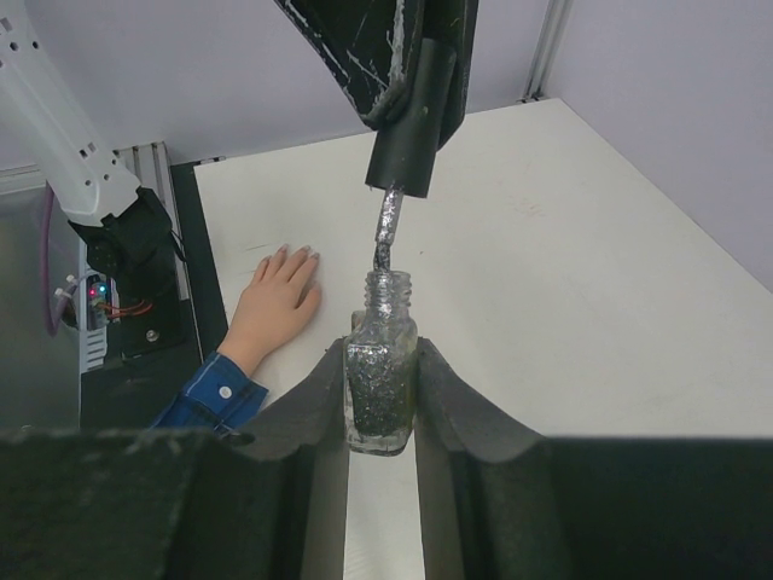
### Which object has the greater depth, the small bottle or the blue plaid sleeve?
The blue plaid sleeve

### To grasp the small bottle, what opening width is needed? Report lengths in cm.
1.8 cm

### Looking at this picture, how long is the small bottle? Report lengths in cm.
4.6 cm

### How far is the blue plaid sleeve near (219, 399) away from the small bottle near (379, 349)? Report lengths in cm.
38.3 cm

